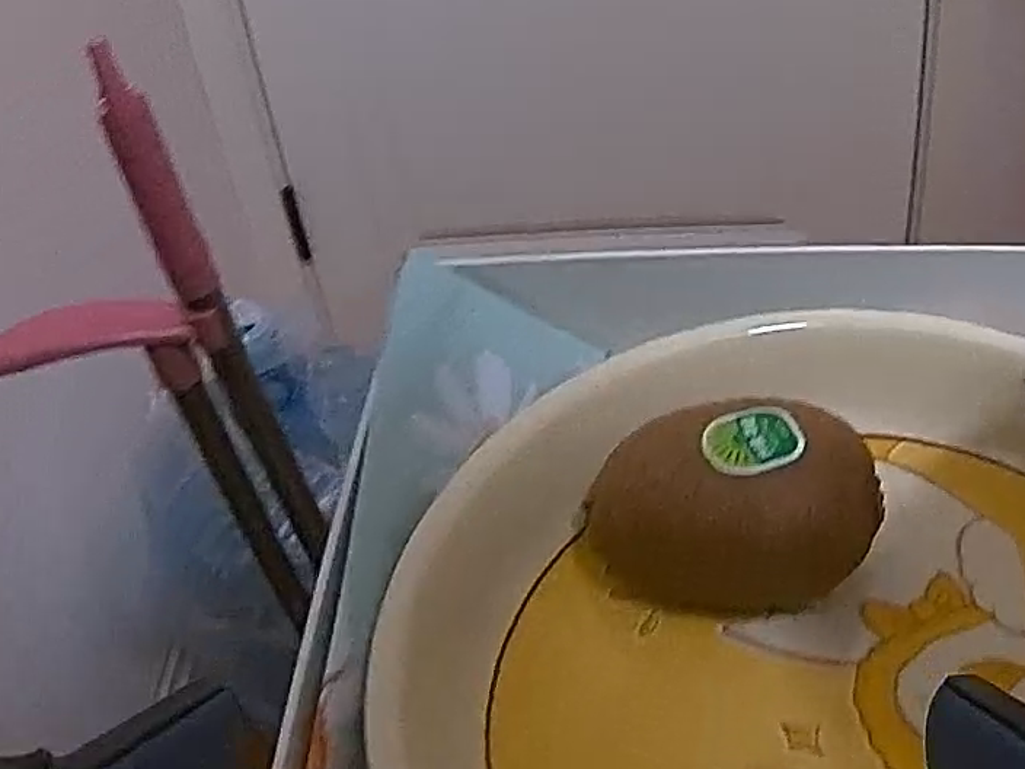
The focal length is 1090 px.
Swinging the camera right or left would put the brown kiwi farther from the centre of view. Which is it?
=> Left
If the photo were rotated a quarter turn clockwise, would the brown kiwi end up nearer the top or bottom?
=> Bottom
